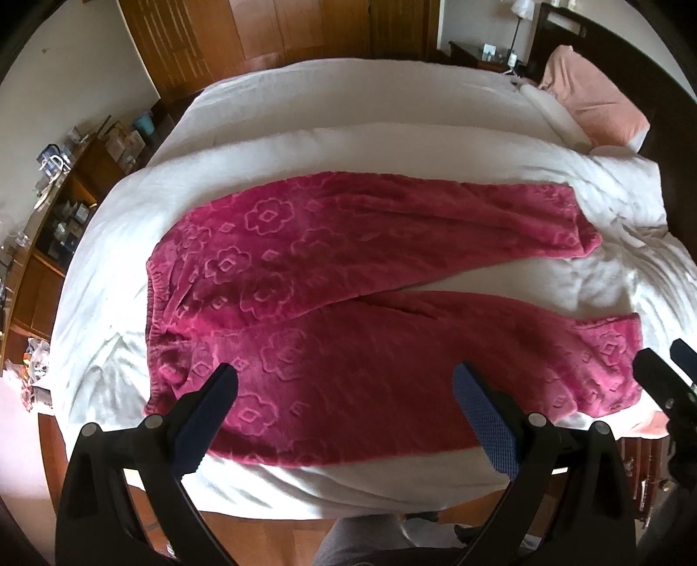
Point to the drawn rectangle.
No drawn rectangle in this image.
hey which is further back, pixel (424, 117) or pixel (421, 275)
Pixel (424, 117).
Please estimate how far the white bedding seen at (349, 144) lies from pixel (415, 504). Roughly is fine.
About 26 inches.
From the camera's point of view, is pixel (561, 259) or pixel (295, 415) farther away?
Pixel (561, 259).
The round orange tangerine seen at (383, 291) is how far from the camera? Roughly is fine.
Not visible.
